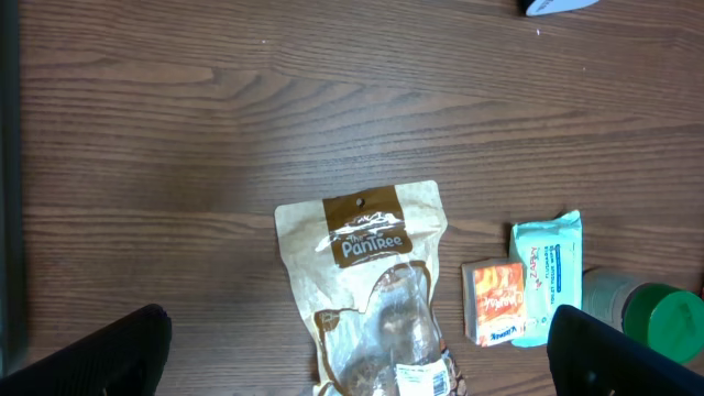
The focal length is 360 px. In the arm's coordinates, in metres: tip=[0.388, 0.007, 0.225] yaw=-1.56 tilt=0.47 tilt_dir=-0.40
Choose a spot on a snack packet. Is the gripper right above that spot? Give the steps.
Snack packet: at (358, 238)
Where the gripper would land: (300, 230)
Offset right in the picture ≈ 0.049 m
Offset up in the picture ≈ -0.007 m
Picture right, in the arm's axes = (cos(yaw), sin(yaw)) = (cos(-1.56), sin(-1.56)) = (0.011, -1.000)
Picture up, in the arm's axes = (-sin(yaw), cos(yaw)) = (1.000, 0.011)
Move = offset right × picture right + offset up × picture up = 0.049 × (0.011, -1.000) + (-0.007) × (1.000, 0.011) = (-0.006, -0.049) m
Target = tip + move = (0.388, 0.007) + (-0.006, -0.049) = (0.382, -0.042) m
Distance to move = √((-0.006)² + (-0.049)²) = 0.049 m
Lined up (within 0.02 m)? 0.049 ≥ 0.02, so no
